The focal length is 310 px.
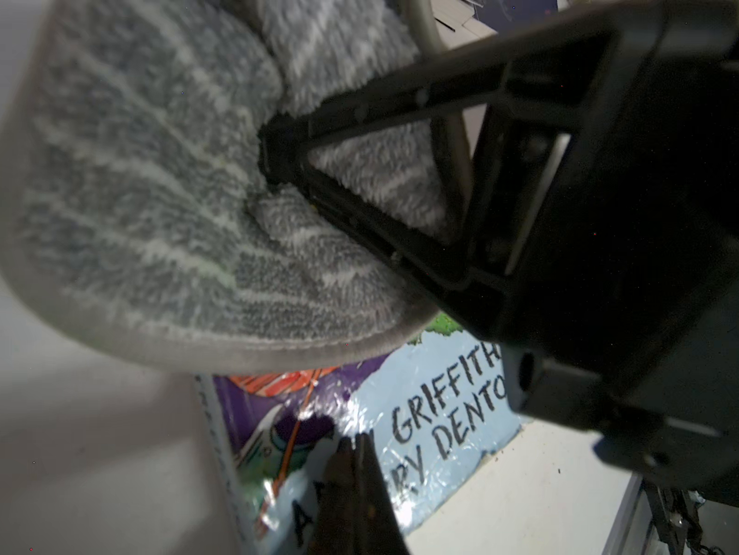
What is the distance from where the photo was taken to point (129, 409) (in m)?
0.08

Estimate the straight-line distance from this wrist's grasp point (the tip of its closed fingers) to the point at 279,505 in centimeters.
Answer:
2.9

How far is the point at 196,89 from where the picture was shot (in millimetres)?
60

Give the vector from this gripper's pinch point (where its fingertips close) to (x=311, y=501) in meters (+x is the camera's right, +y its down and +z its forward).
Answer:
(-0.014, 0.020, 0.007)

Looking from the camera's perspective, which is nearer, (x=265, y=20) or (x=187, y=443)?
(x=265, y=20)

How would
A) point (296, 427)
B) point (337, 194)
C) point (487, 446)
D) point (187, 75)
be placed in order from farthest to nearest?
point (487, 446)
point (296, 427)
point (337, 194)
point (187, 75)

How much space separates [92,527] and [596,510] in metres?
0.31

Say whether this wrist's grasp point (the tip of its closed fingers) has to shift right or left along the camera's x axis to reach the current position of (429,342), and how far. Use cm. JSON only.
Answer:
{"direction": "right", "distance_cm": 3.3}

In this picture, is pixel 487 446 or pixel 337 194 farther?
pixel 487 446

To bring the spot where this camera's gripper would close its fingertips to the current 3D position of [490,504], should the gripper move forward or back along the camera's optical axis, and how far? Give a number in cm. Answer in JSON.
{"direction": "forward", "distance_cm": 7.0}

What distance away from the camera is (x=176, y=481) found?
0.277 ft

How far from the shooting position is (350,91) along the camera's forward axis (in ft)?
0.23

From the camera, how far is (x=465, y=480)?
0.15 metres

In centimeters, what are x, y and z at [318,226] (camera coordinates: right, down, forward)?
(-1.4, -1.3, 8.2)

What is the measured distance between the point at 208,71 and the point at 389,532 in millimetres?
94

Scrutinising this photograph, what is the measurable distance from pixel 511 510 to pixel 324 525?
160mm

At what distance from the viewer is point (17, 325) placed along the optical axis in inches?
2.67

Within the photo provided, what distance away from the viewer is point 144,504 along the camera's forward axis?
80mm

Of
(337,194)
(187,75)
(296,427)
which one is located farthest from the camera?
(296,427)

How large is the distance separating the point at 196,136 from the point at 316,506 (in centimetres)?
10.9

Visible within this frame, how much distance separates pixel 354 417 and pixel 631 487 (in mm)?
316

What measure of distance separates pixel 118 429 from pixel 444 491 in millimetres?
129

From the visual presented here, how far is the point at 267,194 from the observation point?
0.259 ft

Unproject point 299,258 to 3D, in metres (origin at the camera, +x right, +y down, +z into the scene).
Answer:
(-0.019, -0.005, 0.082)

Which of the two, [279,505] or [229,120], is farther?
[279,505]

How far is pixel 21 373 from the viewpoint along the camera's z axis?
68mm

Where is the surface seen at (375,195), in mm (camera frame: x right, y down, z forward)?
(1, -19, 78)
